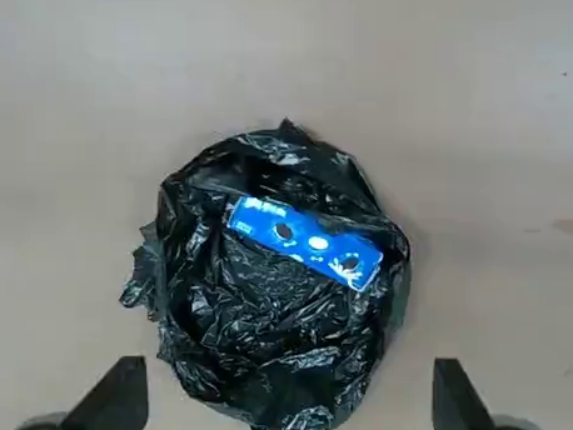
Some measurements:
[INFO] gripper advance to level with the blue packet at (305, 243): 39.6 centimetres
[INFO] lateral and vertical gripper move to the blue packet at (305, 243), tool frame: left 1.3 centimetres, then down 3.9 centimetres
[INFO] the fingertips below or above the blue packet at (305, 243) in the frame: below
